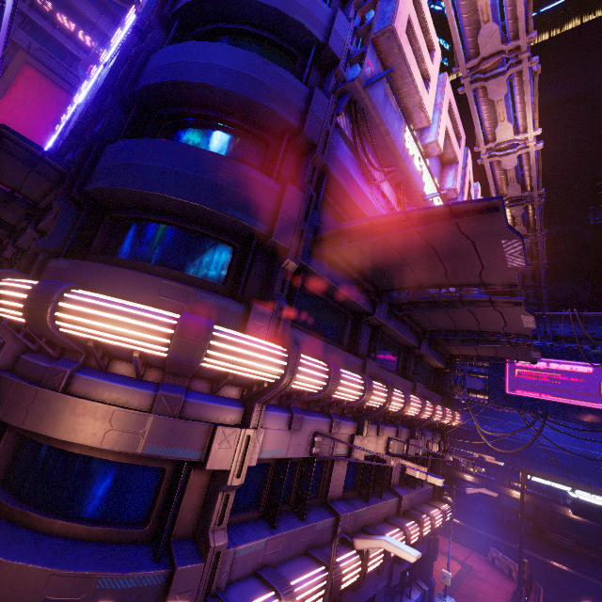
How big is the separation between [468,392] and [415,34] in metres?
22.4

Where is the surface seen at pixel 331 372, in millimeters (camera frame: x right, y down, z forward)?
(724, 1683, 7133)

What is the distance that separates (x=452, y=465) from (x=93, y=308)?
47977 millimetres

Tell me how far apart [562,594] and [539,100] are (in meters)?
75.7

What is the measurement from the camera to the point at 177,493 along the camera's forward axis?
5352 millimetres

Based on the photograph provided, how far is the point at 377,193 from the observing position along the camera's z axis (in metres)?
10.9

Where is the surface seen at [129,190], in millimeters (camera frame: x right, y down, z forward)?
(-3564, -2295, 6250)

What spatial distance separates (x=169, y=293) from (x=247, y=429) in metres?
3.06

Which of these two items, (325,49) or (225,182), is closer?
(225,182)

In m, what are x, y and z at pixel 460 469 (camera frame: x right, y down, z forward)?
(20.94, 22.17, 39.53)

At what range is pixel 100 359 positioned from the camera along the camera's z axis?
5230mm

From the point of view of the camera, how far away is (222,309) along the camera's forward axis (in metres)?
6.00

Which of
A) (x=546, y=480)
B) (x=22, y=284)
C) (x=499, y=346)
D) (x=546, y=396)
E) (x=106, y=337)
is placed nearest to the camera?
(x=106, y=337)

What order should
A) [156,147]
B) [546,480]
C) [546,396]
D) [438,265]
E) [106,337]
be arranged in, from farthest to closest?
[546,396]
[546,480]
[438,265]
[156,147]
[106,337]

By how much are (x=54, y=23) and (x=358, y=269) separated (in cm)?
4092

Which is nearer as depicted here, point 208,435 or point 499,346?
point 208,435

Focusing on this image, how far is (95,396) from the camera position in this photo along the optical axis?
523cm

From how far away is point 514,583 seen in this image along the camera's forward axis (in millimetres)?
19453

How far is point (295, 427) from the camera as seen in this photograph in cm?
737

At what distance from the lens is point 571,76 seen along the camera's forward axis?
5438 centimetres

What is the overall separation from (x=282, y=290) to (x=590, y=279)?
6587cm

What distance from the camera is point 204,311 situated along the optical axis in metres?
5.83

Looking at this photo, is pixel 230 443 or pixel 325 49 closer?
pixel 230 443
